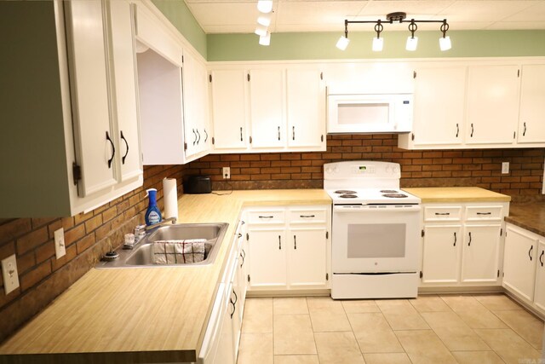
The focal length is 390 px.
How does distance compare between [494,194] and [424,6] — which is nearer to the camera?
[424,6]

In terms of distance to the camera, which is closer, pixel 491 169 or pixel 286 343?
pixel 286 343

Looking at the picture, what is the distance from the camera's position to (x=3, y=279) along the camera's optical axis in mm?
1201

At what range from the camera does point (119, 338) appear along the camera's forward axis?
1.22 metres

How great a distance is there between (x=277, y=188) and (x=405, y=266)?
4.69 ft

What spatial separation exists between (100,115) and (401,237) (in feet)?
9.21

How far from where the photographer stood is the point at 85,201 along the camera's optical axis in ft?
3.74

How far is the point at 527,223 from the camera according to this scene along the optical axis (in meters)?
3.14

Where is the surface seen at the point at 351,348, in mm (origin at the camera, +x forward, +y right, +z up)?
(2713, 553, -1165)

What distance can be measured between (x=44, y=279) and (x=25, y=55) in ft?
2.75

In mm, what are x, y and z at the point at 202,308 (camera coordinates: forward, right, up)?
(1415, -257, -461)

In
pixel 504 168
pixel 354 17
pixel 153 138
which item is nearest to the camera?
pixel 153 138

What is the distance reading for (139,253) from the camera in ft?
6.99

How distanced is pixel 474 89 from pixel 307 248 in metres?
2.10

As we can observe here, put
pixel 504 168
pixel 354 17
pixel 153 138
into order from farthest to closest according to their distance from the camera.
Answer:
pixel 504 168, pixel 354 17, pixel 153 138

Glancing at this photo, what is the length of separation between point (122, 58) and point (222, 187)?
2595 mm

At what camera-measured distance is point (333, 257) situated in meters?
3.43

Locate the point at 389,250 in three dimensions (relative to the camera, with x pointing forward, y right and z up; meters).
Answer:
(3.38, 1.02, -0.60)

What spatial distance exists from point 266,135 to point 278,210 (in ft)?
2.34

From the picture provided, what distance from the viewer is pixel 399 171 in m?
3.87

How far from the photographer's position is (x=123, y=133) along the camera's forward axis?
1.41 meters

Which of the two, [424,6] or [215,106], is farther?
[215,106]

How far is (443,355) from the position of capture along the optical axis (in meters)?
2.62
